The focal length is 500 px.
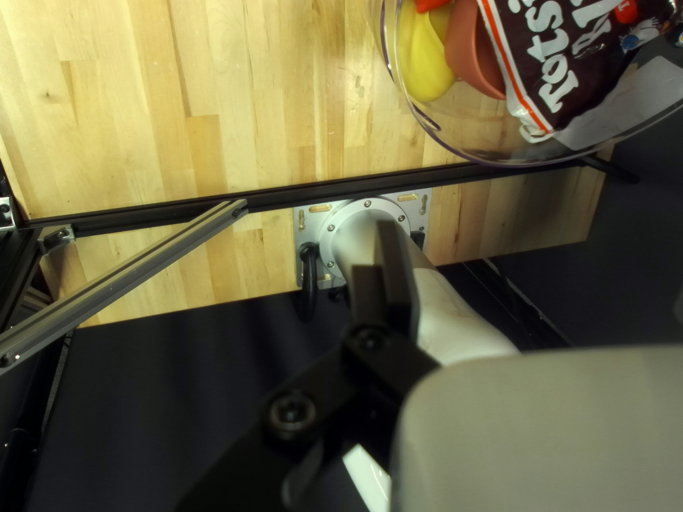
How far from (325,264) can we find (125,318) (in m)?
0.263

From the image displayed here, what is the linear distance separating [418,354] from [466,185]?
61.0cm

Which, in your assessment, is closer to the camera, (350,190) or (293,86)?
(293,86)

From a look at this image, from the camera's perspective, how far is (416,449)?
0.224ft

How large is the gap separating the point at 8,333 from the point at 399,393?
15.60 inches

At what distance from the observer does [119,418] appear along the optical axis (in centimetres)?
77.3

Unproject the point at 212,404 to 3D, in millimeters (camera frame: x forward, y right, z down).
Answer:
(795, -204, 235)

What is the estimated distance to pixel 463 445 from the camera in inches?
2.63

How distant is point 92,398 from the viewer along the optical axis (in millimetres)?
803

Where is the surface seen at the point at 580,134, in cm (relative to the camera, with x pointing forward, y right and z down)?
(44.4, 20.8, -10.6)

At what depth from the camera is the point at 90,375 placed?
849 mm

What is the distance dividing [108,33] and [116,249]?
23.6 centimetres

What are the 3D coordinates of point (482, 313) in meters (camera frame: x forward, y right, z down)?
(0.950, 0.263, 0.108)

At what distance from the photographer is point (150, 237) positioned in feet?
1.915

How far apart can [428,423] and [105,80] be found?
52.5 centimetres

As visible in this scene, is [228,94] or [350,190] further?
[350,190]

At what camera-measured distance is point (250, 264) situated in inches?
25.55

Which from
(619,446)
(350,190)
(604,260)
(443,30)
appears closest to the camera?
(619,446)

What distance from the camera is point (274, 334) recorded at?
93.2 centimetres

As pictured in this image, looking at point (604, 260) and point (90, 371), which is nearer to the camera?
point (604, 260)

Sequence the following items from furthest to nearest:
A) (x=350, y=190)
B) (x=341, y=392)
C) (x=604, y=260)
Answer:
(x=604, y=260)
(x=350, y=190)
(x=341, y=392)

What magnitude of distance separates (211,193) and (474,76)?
326 millimetres

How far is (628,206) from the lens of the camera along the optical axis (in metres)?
0.727
